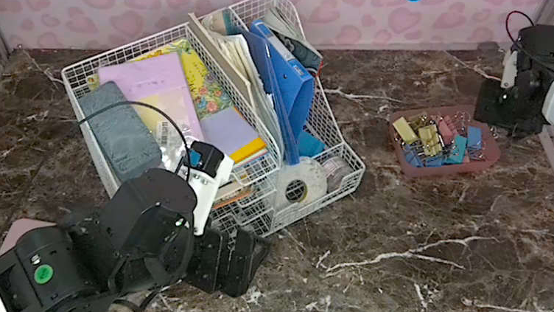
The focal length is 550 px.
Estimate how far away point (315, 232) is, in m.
0.952
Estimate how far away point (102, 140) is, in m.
0.777
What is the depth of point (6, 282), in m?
0.442
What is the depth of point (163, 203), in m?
0.469
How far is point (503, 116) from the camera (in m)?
0.863
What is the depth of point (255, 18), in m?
1.008
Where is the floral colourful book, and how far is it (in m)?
(206, 94), 0.881 m
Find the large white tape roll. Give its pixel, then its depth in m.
(314, 178), 0.949 m
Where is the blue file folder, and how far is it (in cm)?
(288, 85), 89.5 cm
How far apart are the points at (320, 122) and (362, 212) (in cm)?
17.9
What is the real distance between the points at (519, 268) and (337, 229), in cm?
30.2
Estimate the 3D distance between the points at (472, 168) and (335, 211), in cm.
27.4
